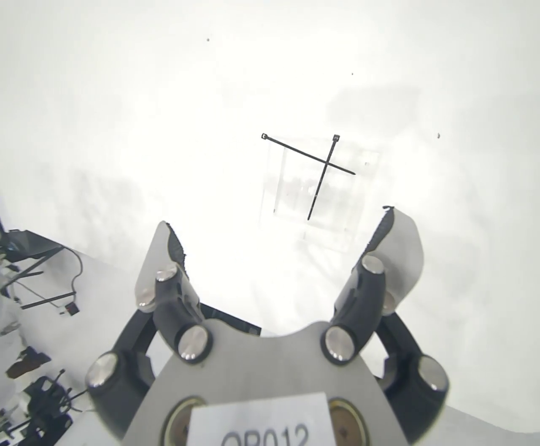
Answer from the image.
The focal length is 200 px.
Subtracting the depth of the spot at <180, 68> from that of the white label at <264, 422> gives -17 cm.
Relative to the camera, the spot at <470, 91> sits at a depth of 15 cm.
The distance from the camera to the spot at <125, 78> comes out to 24 cm.
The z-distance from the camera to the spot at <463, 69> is 15 cm.
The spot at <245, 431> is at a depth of 4 cm.
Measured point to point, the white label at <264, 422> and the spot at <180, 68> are 30 cm apart.
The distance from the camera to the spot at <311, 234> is 22 cm.
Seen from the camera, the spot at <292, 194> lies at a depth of 22 cm.
